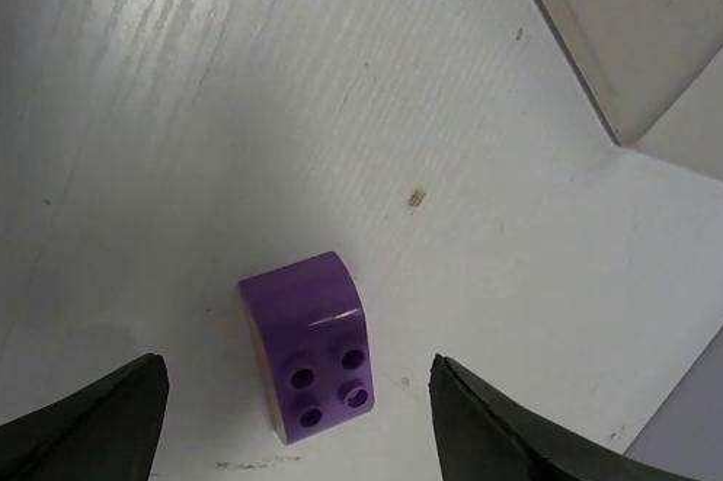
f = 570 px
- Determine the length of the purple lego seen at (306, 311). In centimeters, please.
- about 5.3 cm
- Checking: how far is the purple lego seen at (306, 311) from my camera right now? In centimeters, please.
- about 16.3 cm
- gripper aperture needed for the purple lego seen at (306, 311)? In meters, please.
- about 0.032 m
